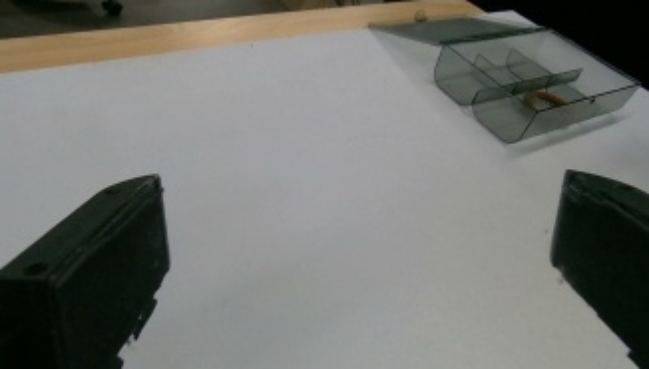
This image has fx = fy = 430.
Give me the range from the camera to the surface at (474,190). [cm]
Depth: 34.9 centimetres.
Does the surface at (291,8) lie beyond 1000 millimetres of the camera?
Yes.
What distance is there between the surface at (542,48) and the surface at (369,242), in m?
Looks like 0.388 metres.
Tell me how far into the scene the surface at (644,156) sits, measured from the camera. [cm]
Somewhere near 43.4 centimetres.
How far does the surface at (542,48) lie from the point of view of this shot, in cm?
The depth is 52.3 centimetres.
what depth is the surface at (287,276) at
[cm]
Roughly 26.1 centimetres.
